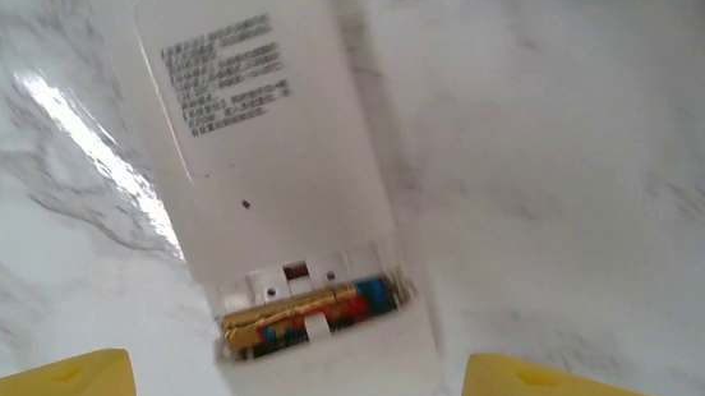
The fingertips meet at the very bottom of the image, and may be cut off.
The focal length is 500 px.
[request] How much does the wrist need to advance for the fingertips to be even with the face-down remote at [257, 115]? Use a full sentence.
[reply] The remaining forward travel before the fingers are even with the face-down remote at [257, 115] is 1.6 inches.
